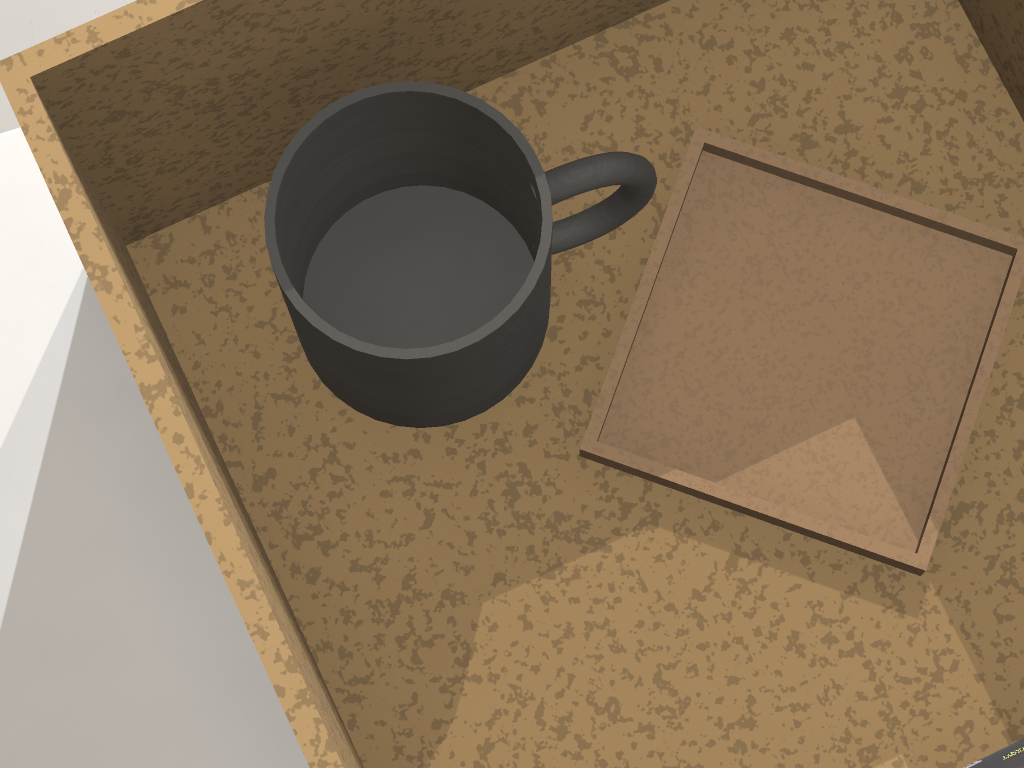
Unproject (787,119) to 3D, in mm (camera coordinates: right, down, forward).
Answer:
(91, -87, 855)

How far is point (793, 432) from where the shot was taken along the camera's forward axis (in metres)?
0.829

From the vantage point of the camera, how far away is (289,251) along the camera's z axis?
0.791 m

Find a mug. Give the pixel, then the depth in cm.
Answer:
[428, 247], 84.2 cm

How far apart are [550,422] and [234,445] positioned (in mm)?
102

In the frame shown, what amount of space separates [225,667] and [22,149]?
18.6 centimetres

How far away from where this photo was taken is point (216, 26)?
0.709 metres

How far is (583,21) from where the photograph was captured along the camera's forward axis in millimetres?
845

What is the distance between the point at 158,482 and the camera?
0.833m

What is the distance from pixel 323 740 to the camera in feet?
2.120

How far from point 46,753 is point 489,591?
14.8 centimetres

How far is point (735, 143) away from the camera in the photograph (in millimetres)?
841

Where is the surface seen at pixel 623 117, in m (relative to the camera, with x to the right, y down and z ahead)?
(0.037, -0.088, 0.856)

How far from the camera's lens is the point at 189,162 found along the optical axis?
0.801 metres

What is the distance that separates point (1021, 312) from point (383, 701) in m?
0.241
